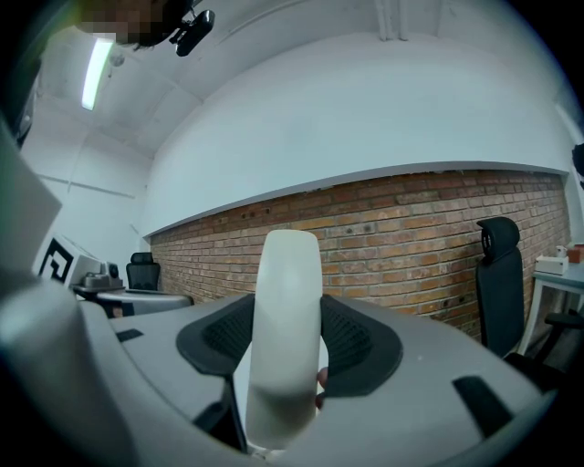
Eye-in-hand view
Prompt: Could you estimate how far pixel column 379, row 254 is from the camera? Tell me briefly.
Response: Roughly 563mm from the viewpoint.

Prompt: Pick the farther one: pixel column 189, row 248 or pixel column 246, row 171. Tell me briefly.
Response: Probably pixel column 189, row 248.

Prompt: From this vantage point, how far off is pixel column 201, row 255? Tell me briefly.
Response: About 1053mm from the camera.

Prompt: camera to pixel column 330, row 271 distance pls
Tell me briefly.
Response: Somewhere near 643mm.

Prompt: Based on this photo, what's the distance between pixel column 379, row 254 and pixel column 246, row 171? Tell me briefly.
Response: About 809mm.

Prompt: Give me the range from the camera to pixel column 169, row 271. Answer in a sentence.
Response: The depth is 1333mm.

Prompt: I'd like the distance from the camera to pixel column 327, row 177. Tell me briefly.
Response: Maybe 553mm.

